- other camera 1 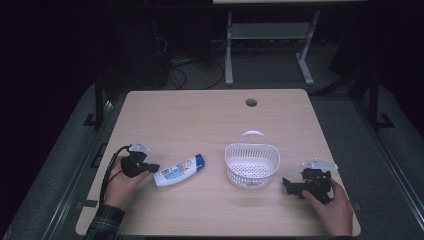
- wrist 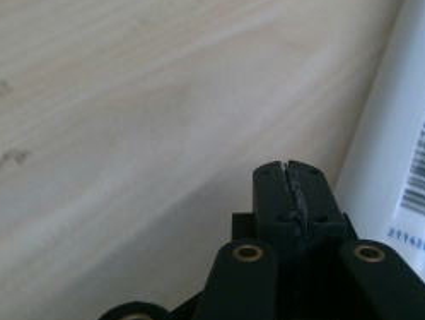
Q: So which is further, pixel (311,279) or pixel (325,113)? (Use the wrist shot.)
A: Pixel (325,113)
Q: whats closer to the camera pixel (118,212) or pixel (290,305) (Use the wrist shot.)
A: Pixel (290,305)
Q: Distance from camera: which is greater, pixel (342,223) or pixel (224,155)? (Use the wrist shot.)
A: Pixel (224,155)
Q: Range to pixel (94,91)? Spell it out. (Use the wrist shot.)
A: Fourteen centimetres
